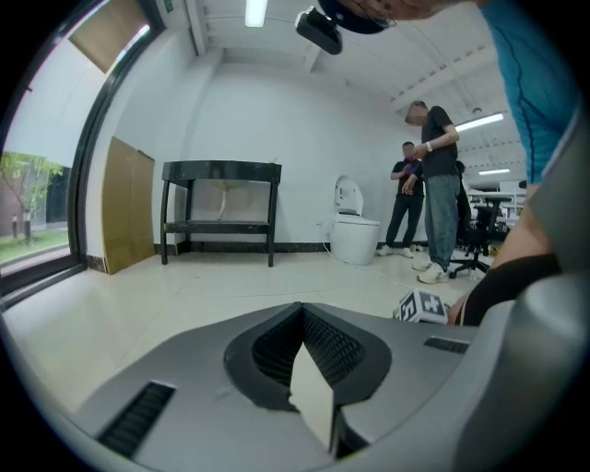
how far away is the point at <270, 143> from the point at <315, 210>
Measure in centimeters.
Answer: ~101.5 centimeters.
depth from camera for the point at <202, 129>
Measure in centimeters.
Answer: ~125.5 centimeters.
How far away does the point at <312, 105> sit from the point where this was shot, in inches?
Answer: ~61.2 inches.
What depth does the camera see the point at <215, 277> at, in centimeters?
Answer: ~88.5 centimeters.
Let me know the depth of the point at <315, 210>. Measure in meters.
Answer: ~1.757 meters.
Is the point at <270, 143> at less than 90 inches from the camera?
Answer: Yes.
